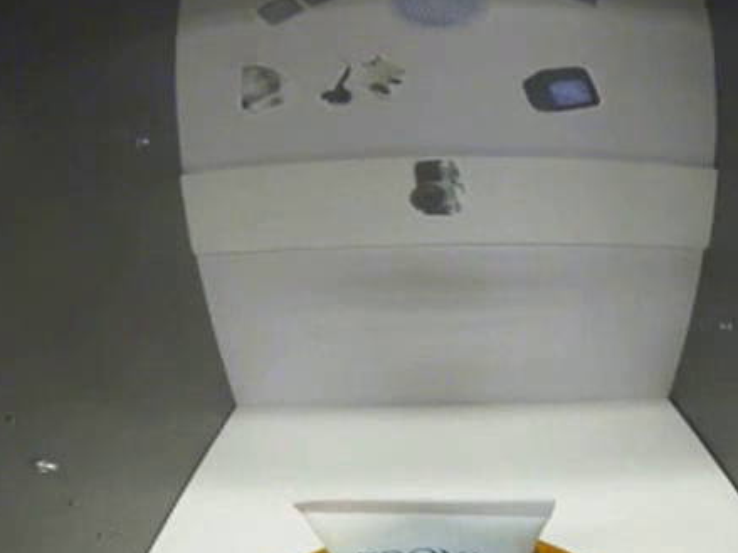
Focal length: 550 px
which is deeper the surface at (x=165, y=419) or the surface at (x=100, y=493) My answer is the surface at (x=165, y=419).
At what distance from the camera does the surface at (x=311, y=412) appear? About 43.4 centimeters.
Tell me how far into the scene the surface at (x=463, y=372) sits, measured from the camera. Somewhere near 42.1 centimeters.
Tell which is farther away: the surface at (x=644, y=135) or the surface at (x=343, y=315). I'd go with the surface at (x=343, y=315).
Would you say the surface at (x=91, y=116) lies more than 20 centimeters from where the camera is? yes
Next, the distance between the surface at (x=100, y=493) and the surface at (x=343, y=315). Estimated: 22.9 centimeters.
